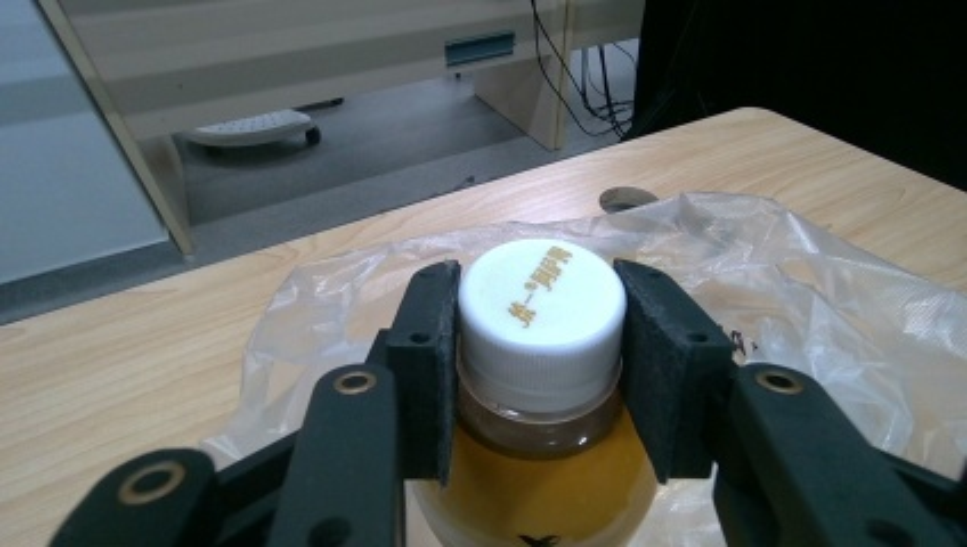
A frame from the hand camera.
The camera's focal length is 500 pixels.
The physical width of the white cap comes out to 27 millimeters.
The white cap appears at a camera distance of 89 millimeters.
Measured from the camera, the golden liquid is 83 millimeters away.
